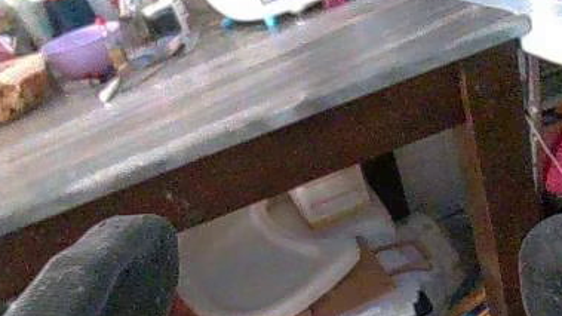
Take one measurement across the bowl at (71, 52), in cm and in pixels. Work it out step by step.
True span ≈ 9.9 cm
Opposite edges: (43, 54), (107, 50)
Apparent span = √((107 − 43)² + (54 − 50)²) = 64 px
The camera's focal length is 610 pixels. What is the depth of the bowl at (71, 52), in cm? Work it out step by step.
Distance from the camera = focal length × true span ÷ apparent span = 610 × 9.9 ÷ 64 = 94.4 cm
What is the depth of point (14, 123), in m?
0.858
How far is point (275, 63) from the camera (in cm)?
68.7
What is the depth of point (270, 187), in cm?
59.8
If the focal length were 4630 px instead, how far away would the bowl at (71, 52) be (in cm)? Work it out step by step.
Distance from the camera = focal length × true span ÷ apparent span = 4630 × 9.9 ÷ 64 = 716.2 cm
